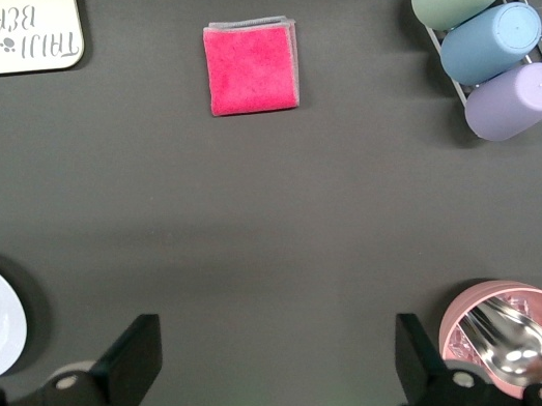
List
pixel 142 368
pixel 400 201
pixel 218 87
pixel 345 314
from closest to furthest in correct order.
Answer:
pixel 142 368, pixel 218 87, pixel 400 201, pixel 345 314

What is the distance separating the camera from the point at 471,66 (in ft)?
1.43

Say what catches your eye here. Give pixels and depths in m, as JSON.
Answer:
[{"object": "metal scoop", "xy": [510, 344], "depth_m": 0.552}]

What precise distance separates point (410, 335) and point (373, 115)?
0.47 meters

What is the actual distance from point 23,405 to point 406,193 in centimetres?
54.5

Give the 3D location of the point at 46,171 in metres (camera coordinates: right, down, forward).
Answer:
(-0.330, -0.047, 0.608)

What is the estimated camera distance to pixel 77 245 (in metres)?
0.63

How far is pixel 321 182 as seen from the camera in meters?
0.59

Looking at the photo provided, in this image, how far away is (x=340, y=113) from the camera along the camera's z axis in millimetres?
560

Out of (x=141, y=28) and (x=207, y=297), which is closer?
(x=141, y=28)

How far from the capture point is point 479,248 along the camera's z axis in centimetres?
59.5

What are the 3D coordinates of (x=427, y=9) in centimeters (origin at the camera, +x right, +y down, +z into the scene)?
(18.6, -23.0, 45.5)

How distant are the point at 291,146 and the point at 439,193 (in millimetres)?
230

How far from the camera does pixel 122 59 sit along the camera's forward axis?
56.2 centimetres

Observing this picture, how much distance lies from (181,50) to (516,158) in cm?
50.4

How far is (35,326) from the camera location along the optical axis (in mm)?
672

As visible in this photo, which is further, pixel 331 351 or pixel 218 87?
pixel 331 351

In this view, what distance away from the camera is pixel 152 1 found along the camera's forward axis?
541 mm
